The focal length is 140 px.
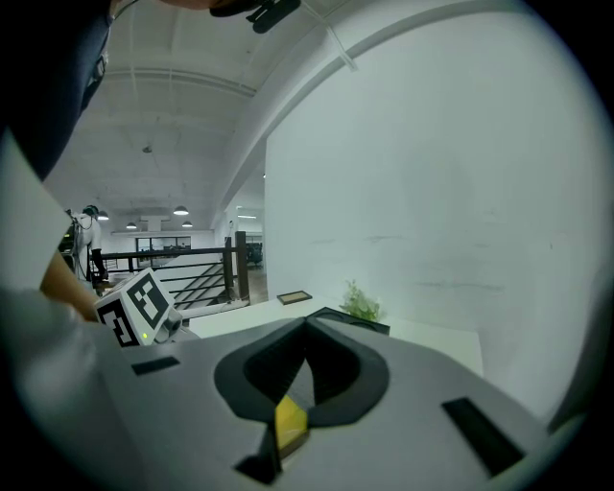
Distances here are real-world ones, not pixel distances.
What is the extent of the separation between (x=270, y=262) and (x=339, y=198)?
0.833 metres

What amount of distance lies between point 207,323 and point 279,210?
0.858 meters

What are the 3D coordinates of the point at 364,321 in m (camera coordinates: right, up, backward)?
(0.147, -0.200, -0.338)

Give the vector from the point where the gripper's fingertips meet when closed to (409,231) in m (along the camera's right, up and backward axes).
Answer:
(0.352, 0.100, -0.326)

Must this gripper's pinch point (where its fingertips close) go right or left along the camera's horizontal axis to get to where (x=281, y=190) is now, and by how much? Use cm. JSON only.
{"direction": "left", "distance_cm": 19.4}

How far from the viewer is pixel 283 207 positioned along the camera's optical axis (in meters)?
1.031

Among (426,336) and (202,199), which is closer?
(426,336)

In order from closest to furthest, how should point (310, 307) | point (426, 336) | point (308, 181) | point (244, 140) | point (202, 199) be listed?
point (426, 336) < point (310, 307) < point (308, 181) < point (244, 140) < point (202, 199)

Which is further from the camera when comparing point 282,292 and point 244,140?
point 244,140

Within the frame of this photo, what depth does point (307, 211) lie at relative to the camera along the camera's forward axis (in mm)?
828

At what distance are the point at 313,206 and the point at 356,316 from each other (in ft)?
1.987

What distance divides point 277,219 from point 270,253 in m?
0.317

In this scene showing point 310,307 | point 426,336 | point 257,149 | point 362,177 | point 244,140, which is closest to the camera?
point 426,336

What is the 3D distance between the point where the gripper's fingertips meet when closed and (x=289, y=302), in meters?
0.616

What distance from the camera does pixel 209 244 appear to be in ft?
22.278

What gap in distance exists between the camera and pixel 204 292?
2784 mm

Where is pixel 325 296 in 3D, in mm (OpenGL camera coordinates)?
(95, -275, -743)

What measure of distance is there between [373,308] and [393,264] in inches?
6.95

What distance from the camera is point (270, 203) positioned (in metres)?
1.193

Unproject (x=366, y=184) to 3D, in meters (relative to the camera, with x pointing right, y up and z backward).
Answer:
(0.241, 0.250, -0.541)

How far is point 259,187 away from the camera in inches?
172.43

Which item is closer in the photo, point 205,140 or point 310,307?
point 310,307

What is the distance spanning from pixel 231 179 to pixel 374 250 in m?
2.635

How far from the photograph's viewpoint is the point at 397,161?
43.4cm

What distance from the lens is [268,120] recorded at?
1.108 m

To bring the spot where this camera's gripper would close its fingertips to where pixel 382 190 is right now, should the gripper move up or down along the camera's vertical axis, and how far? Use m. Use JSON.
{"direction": "up", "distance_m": 0.263}

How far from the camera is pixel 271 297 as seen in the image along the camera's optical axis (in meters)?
1.254
